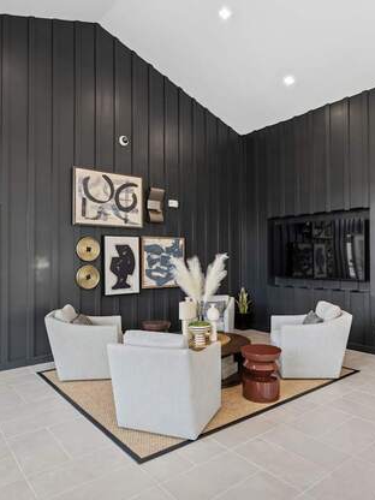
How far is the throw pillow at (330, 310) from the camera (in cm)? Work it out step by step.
Endpoints: (315, 305), (340, 315)
Physical size ≈ 32.2 cm
Apparent size = sqrt((340 - 315)^2 + (315 - 305)^2) = 27 px
Focal length ≈ 360 px
Depth = focal length * physical size / apparent size = 360 * 32.2 / 27 = 429.3 cm
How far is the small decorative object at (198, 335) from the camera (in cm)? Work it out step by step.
Endpoints: (199, 320), (199, 349)
Physical size ≈ 27.1 cm
Apparent size = 349 - 320 = 29 px
Depth = focal length * physical size / apparent size = 360 * 27.1 / 29 = 336.4 cm
